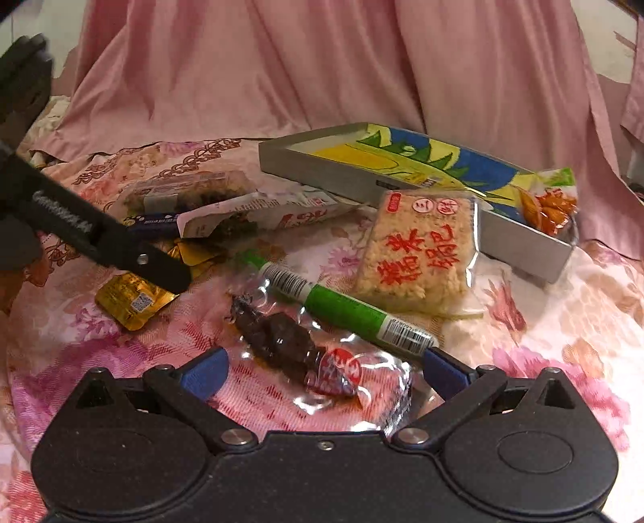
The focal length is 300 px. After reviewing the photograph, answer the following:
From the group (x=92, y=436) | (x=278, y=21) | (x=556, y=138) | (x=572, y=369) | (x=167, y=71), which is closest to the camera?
(x=92, y=436)

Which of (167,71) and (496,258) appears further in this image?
(167,71)

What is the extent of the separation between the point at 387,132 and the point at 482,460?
0.518 m

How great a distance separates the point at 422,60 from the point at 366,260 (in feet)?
1.243

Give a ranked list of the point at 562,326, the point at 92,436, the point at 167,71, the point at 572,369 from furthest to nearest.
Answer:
1. the point at 167,71
2. the point at 562,326
3. the point at 572,369
4. the point at 92,436

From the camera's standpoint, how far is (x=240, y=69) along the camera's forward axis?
503mm

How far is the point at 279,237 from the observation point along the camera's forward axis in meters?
0.235

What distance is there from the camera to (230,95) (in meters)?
0.517

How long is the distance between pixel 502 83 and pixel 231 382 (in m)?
0.502

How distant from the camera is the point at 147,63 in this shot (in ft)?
1.430

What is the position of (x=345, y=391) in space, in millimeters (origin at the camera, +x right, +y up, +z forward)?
(9, -54, 135)

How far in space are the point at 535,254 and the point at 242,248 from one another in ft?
0.741

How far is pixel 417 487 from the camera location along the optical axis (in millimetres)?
42

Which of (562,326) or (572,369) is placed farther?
(562,326)

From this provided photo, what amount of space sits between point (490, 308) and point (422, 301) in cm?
5.3

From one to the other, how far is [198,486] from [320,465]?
0.078 ft

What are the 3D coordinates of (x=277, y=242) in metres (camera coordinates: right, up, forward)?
(-0.037, 0.027, 0.229)

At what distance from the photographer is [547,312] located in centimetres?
18.3

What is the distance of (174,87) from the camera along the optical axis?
0.499 metres

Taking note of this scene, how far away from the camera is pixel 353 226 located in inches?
9.83

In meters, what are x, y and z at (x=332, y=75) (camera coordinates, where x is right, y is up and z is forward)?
(0.012, 0.356, 0.442)

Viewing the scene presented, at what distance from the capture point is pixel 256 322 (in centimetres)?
15.8

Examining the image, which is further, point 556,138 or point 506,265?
point 556,138
